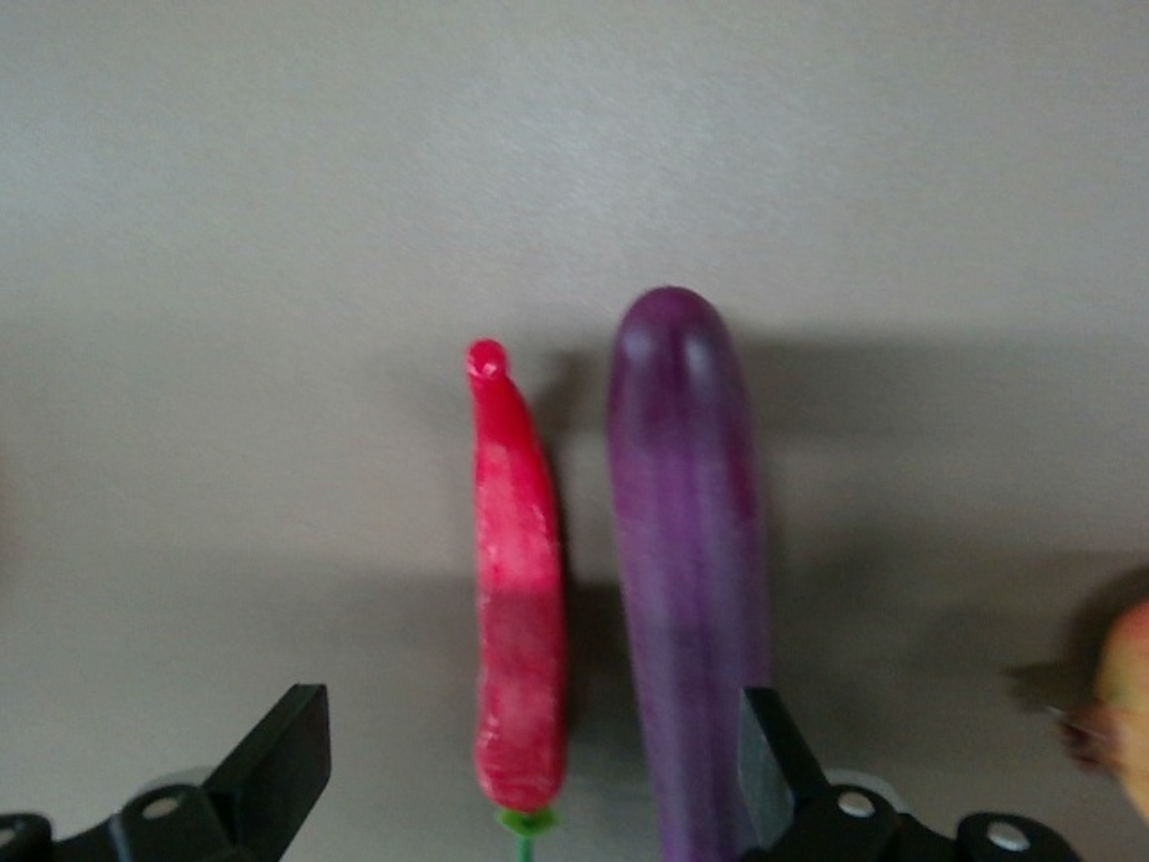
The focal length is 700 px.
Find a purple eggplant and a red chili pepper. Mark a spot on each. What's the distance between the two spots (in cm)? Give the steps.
Purple eggplant: pixel (692, 559), depth ≈ 18.4 cm
Red chili pepper: pixel (517, 613), depth ≈ 21.8 cm
Offset in the image plane ≈ 5.4 cm
Depth offset = 21.8 - 18.4 = 3.4 cm
Total distance = √(offset in the image plane² + depth offset²) = √(5.4² + 3.4²) = 6.4 cm
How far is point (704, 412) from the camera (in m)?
0.169
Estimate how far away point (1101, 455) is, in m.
0.197
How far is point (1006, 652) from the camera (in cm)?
21.5
